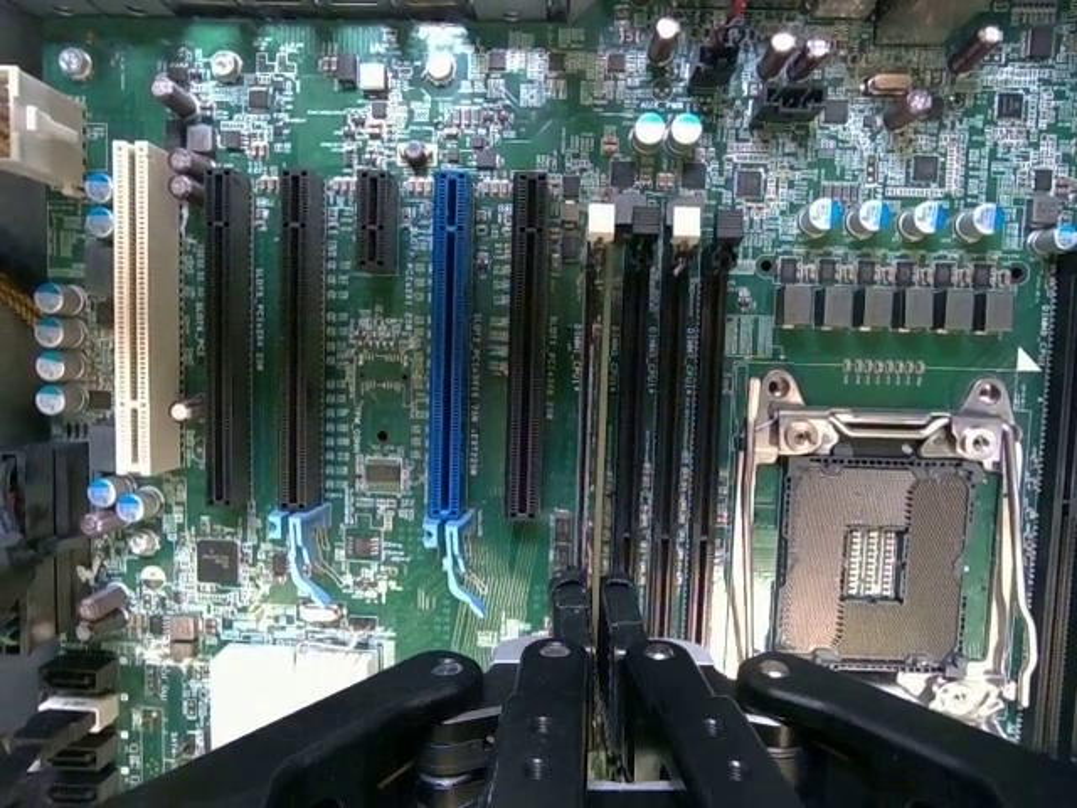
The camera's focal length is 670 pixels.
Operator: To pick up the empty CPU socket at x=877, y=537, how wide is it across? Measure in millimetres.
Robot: Probably around 47 millimetres.
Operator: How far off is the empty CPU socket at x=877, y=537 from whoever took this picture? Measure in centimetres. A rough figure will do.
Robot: Depth: 18 centimetres.
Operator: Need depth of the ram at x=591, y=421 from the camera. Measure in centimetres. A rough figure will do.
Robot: Around 18 centimetres.
